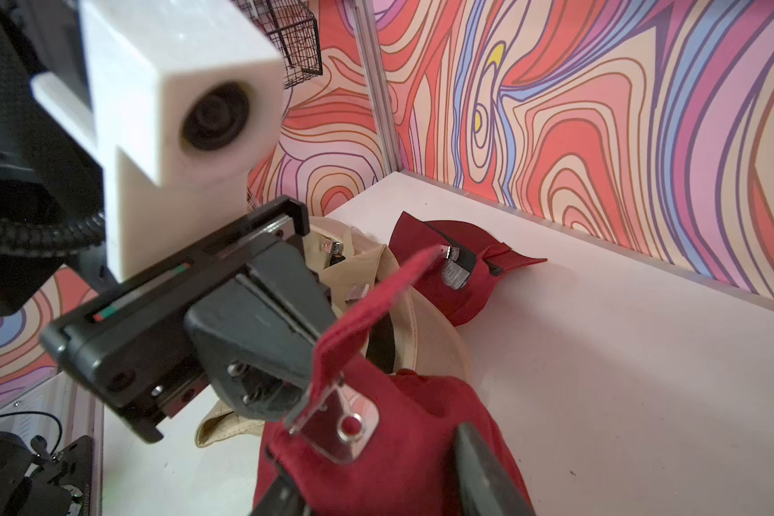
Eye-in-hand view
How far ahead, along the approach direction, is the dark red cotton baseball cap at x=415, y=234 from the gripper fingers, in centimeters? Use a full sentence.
The remaining forward travel before the fingers are even with the dark red cotton baseball cap at x=415, y=234 is 37.1 centimeters.

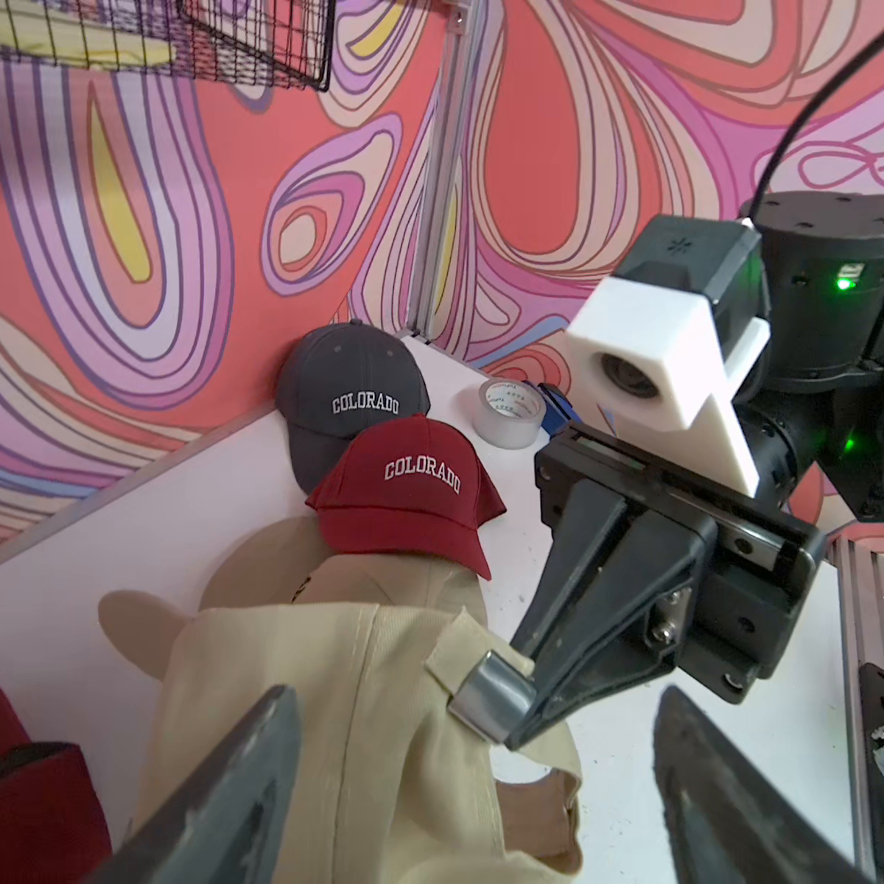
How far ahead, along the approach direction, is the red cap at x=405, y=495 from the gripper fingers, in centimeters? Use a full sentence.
The remaining forward travel before the fingers are even with the red cap at x=405, y=495 is 33.4 centimeters.

